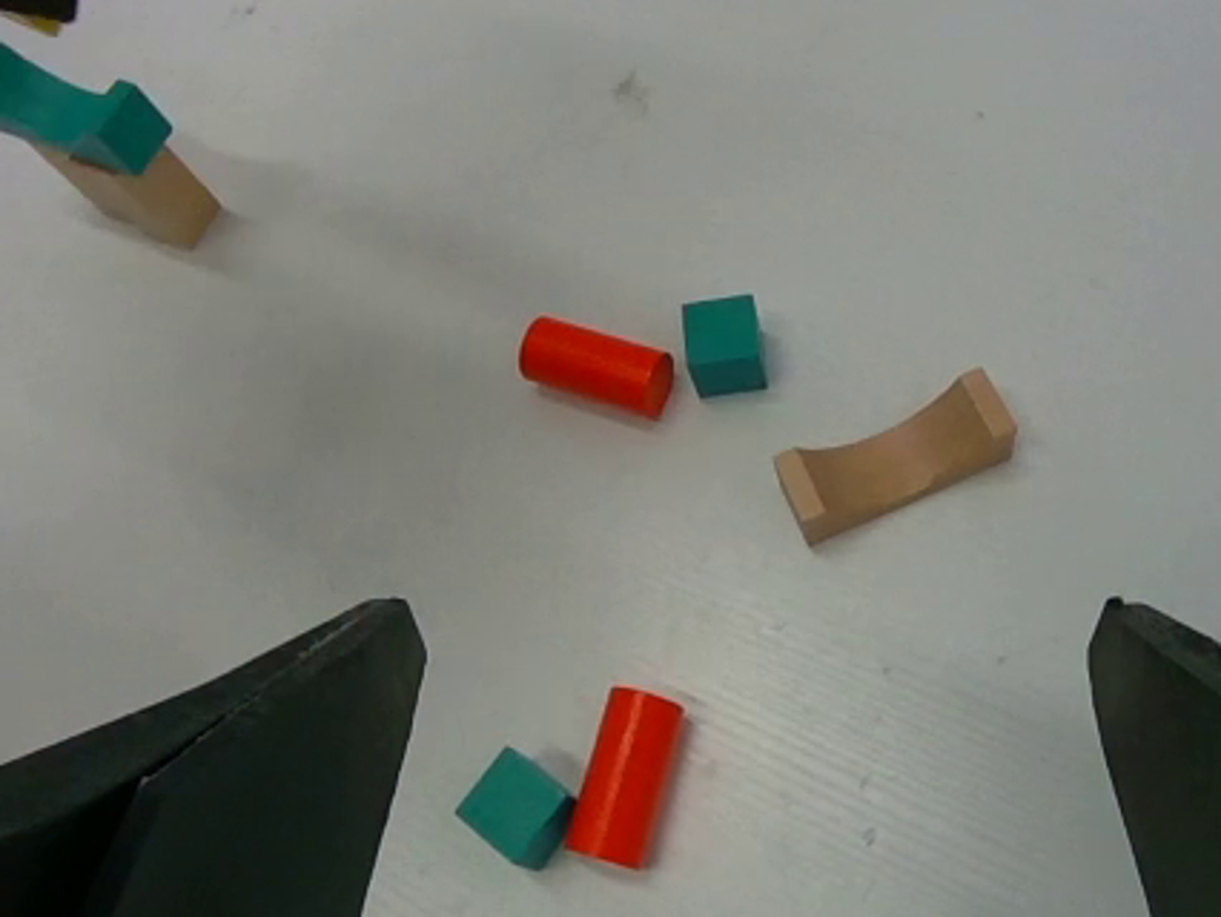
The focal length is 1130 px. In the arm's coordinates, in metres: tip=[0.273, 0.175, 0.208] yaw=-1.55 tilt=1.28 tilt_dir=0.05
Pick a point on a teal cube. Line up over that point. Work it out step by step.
Teal cube: pixel (517, 803)
Going straight down, the gripper lands at: (840, 821)
Gap right in the image ≈ -0.092 m
Gap up in the image ≈ 0.004 m
Image right, in the arm's axes = (cos(yaw), sin(yaw)) = (cos(-1.55), sin(-1.55)) = (0.021, -1.000)
Image up, in the arm's axes = (-sin(yaw), cos(yaw)) = (1.000, 0.021)
Move = gap right × image right + gap up × image up = -0.092 × (0.021, -1.000) + 0.004 × (1.000, 0.021) = (0.002, 0.092) m
Target = tip + move = (0.273, 0.175) + (0.002, 0.092) = (0.275, 0.267) m
Length of the move = √(0.002² + 0.092²) = 0.092 m
Lined up to begin with (within 0.02 m)? 0.092 ≥ 0.02, so no
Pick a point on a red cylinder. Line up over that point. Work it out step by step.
Red cylinder: pixel (580, 359)
Going straight down, the gripper lands at: (840, 821)
Gap right in the image ≈ -0.082 m
Gap up in the image ≈ 0.150 m
Image right, in the arm's axes = (cos(yaw), sin(yaw)) = (cos(-1.55), sin(-1.55)) = (0.021, -1.000)
Image up, in the arm's axes = (-sin(yaw), cos(yaw)) = (1.000, 0.021)
Move = gap right × image right + gap up × image up = -0.082 × (0.021, -1.000) + 0.150 × (1.000, 0.021) = (0.148, 0.085) m
Target = tip + move = (0.273, 0.175) + (0.148, 0.085) = (0.421, 0.260) m
Length of the move = √(0.148² + 0.085²) = 0.171 m
Lined up to begin with (within 0.02 m)? 0.171 ≥ 0.02, so no
